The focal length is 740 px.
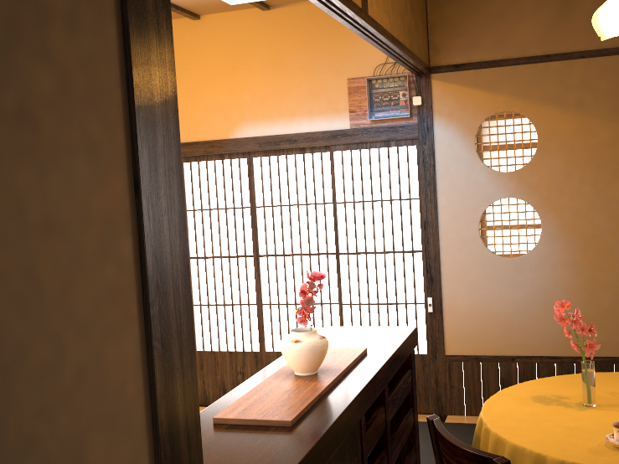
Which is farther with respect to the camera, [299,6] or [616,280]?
[299,6]

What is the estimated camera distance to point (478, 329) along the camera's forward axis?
5.23 m

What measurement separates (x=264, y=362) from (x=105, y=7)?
4.63 m

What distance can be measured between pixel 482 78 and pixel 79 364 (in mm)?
4310

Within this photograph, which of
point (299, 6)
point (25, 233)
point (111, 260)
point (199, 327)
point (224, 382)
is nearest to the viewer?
point (25, 233)

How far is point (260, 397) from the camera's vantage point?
2580 millimetres

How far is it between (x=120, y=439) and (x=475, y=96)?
13.8 feet

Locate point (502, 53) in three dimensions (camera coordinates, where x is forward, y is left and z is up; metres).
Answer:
(5.04, -1.32, 1.22)

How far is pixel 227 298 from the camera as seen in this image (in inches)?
320

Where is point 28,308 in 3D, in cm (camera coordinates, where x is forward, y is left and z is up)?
(118, 44, -12)

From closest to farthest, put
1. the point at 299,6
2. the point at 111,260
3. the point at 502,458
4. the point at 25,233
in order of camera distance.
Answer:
1. the point at 25,233
2. the point at 111,260
3. the point at 502,458
4. the point at 299,6

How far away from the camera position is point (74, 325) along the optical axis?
1.29 m

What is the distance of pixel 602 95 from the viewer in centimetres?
486

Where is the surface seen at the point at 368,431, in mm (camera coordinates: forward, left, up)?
(2800, -221, -753)

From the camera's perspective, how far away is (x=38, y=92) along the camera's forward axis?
1222 mm

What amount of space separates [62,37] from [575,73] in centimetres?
429

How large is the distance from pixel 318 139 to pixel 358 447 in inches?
125

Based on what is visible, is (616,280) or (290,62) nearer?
(616,280)

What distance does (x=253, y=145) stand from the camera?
18.5ft

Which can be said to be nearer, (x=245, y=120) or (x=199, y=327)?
(x=245, y=120)

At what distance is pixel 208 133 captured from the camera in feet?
18.9

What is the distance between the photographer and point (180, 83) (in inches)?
228

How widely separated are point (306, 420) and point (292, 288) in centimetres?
541
